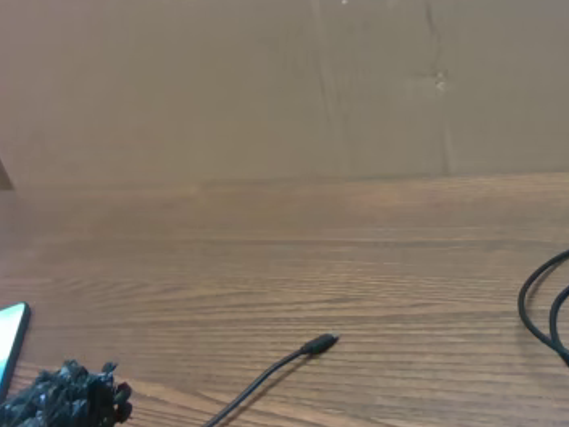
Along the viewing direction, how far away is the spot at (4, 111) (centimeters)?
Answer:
Roughly 97.6 cm.
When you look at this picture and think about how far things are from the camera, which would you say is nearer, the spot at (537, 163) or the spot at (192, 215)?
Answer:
The spot at (537, 163).
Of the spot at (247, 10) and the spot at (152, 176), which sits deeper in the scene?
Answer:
The spot at (152, 176).
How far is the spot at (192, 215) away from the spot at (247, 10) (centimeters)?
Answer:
Roughly 27.3 cm.
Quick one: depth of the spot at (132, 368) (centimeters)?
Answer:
Roughly 44.5 cm.
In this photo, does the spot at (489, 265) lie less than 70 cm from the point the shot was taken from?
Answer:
Yep.
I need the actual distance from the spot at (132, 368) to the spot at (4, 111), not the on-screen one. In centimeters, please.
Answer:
Roughly 70.6 cm.
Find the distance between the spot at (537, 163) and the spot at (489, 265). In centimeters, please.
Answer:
Roughly 20.3 cm.
